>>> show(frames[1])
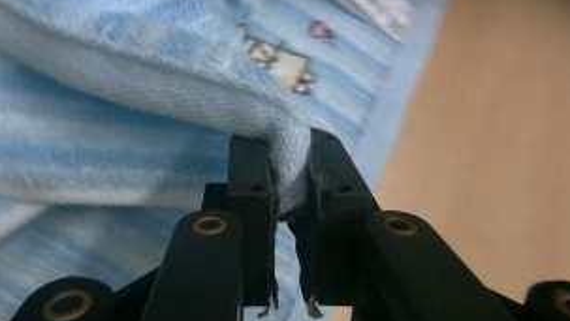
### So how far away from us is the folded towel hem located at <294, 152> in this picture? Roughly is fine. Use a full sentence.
The folded towel hem located at <294, 152> is at a depth of 0.10 m.

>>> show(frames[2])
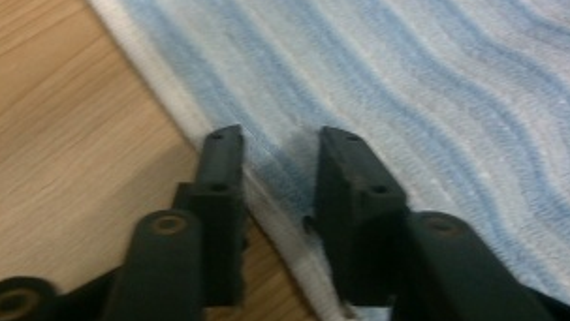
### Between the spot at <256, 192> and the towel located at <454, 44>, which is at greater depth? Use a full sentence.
Of the spot at <256, 192> and the towel located at <454, 44>, the one with the larger depth is the towel located at <454, 44>.

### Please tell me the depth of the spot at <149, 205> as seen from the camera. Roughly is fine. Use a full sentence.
The spot at <149, 205> lies at roughly 0.11 m from the camera.

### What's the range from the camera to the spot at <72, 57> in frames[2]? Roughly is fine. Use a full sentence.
The spot at <72, 57> in frames[2] lies at roughly 0.11 m from the camera.

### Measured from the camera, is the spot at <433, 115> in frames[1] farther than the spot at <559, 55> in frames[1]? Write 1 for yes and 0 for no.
0

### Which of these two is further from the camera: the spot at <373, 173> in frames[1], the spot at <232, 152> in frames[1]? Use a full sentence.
Of the spot at <373, 173> in frames[1] and the spot at <232, 152> in frames[1], the one sitting further away is the spot at <373, 173> in frames[1].

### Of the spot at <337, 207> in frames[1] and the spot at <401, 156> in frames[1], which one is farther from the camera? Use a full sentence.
Comparing the spot at <401, 156> in frames[1] with the spot at <337, 207> in frames[1], the object at greater depth is the spot at <401, 156> in frames[1].

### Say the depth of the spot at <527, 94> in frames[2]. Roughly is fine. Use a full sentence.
Along the camera's viewing axis, the spot at <527, 94> in frames[2] is 0.13 m out.

